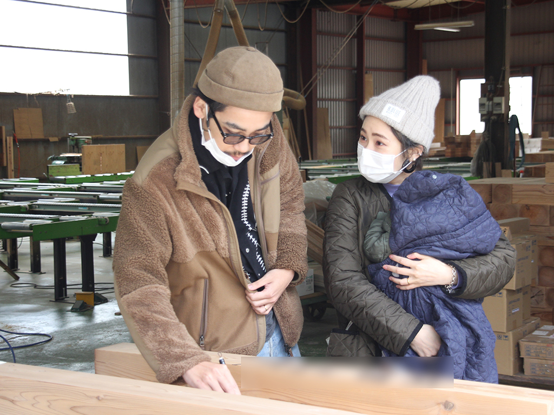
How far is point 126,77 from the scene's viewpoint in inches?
493

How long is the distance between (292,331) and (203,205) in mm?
456

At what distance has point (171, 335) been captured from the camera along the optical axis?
1192 mm

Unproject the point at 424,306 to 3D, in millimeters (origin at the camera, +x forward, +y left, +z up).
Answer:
(1485, -379, -255)

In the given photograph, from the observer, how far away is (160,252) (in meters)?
1.23

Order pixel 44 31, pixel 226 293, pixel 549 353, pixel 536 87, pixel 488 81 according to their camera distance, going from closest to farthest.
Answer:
pixel 226 293 → pixel 549 353 → pixel 488 81 → pixel 44 31 → pixel 536 87

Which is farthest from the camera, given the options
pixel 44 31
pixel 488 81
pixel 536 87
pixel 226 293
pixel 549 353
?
pixel 536 87

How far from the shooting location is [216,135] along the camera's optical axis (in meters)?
1.31

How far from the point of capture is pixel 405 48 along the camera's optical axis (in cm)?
1736

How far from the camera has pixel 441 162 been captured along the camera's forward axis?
10219 mm

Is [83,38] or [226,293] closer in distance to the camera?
[226,293]

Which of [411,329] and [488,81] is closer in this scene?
[411,329]

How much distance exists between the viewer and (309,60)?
14.9 meters

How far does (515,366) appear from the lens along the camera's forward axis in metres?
3.17

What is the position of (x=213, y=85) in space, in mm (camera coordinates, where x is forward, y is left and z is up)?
(1242, 137, 263)

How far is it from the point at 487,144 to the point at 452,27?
5.25 metres

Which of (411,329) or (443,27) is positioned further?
(443,27)

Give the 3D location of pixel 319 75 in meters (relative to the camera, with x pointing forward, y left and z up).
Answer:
(15.25, -1.12, 3.49)

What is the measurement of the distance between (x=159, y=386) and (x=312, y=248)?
2.75 meters

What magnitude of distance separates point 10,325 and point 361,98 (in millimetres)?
13047

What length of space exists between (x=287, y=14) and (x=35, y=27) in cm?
655

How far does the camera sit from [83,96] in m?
11.7

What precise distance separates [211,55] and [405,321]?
4.96 feet
